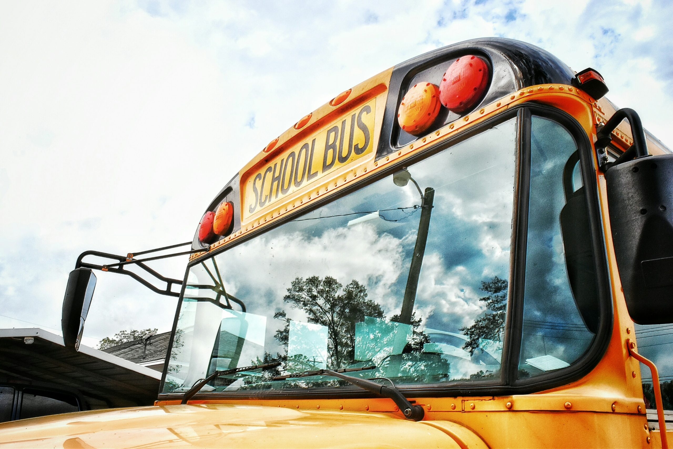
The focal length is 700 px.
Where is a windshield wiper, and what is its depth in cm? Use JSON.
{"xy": [369, 388], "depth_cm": 238.4}
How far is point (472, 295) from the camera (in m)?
2.328
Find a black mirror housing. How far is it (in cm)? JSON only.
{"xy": [77, 305], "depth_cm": 335.9}
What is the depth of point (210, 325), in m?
3.468
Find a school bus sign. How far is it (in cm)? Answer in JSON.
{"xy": [311, 159], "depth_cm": 316.2}
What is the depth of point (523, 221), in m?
2.266
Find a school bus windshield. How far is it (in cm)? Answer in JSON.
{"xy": [369, 277], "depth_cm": 265.4}
